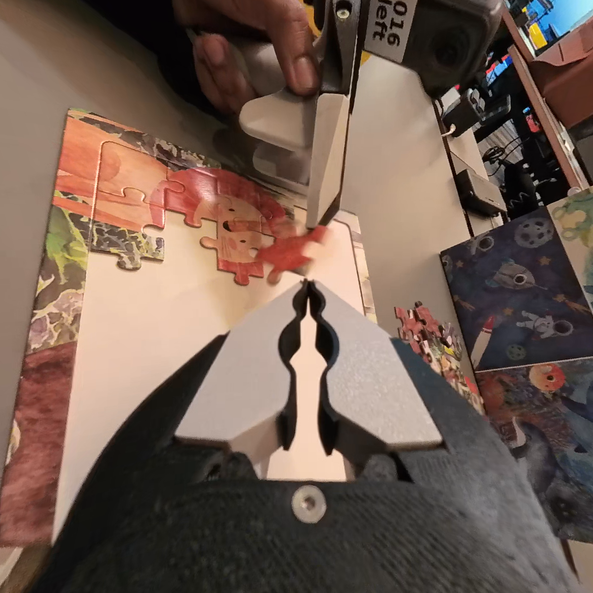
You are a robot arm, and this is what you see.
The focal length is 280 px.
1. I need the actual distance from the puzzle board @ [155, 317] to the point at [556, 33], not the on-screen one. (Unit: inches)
Approximately 265.1 inches.
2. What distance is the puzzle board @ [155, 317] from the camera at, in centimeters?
Approximately 15.1 centimeters.
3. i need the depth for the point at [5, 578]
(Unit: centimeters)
Approximately 9.7 centimeters.
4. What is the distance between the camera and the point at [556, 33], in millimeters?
Approximately 4109 millimeters.
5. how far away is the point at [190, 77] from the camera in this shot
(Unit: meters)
Approximately 0.209 meters.
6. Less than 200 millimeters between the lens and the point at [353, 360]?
Yes.
